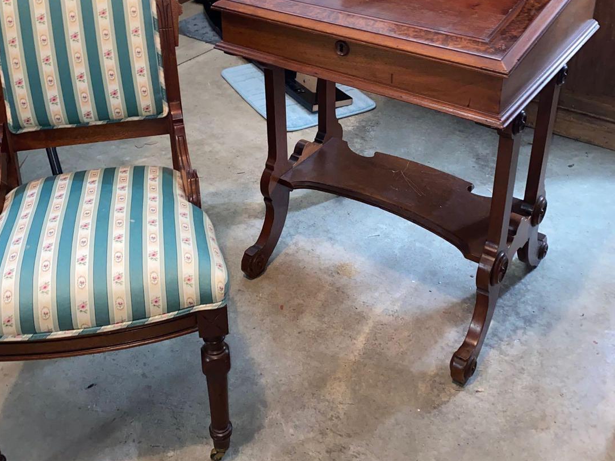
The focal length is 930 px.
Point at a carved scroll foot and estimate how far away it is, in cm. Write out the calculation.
Location: (481, 314)
Opposite edges: (460, 385), (501, 250)
Span in pixels = sqrt((501 - 460)^2 + (385 - 250)^2) = 141 px
Real span: about 30.2 cm
Depth = focal length * real span / span in pixels = 930 * 30.2 / 141 = 199.2 cm
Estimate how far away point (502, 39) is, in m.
1.720
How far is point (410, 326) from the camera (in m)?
2.142
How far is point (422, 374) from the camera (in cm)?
203.7
